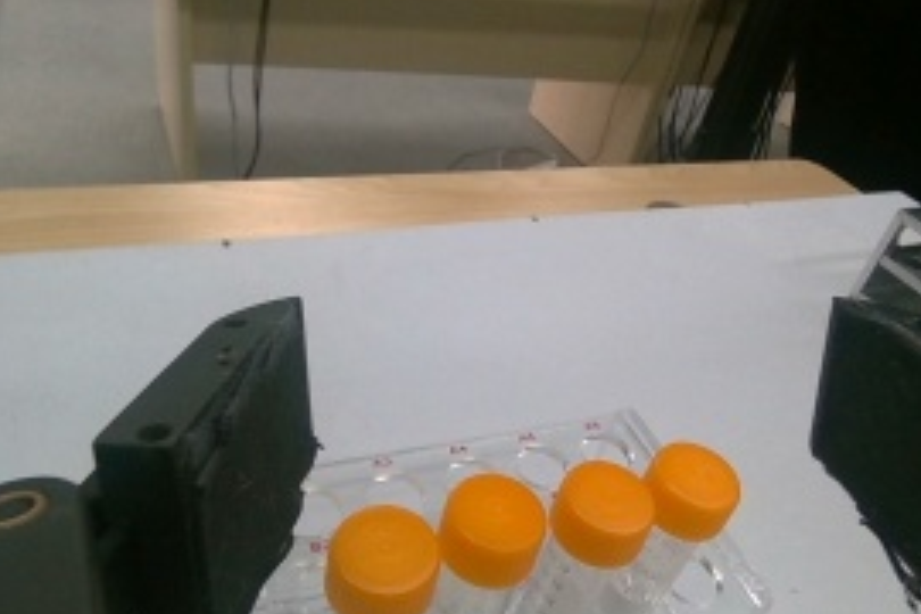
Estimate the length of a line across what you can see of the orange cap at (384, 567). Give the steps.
Real span ≈ 1.9 cm
Endpoints: (329, 567), (438, 567)
Span in pixels = 438 − 329 = 109 px
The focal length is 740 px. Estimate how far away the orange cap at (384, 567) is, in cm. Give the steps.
Depth = focal length × real span / span in pixels = 740 × 1.9 / 109 = 12.9 cm
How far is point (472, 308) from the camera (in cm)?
40.5
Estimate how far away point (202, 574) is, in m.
0.07
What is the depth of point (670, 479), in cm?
16.5
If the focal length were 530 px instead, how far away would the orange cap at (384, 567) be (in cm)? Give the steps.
Depth = focal length × real span / span in pixels = 530 × 1.9 / 109 = 9.2 cm
